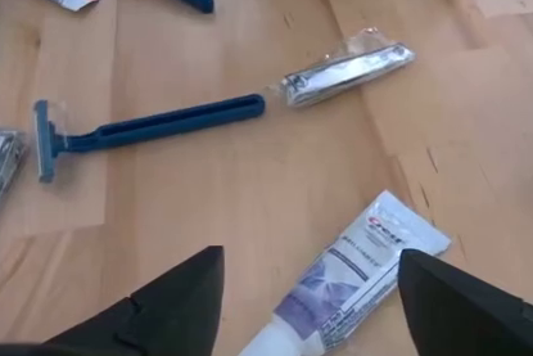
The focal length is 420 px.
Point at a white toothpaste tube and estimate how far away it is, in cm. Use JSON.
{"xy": [342, 284], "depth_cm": 15.5}
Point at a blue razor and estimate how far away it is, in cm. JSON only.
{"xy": [141, 125], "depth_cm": 21.1}
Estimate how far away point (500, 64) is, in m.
0.238
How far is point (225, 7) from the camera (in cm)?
27.0
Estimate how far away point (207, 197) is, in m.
0.196
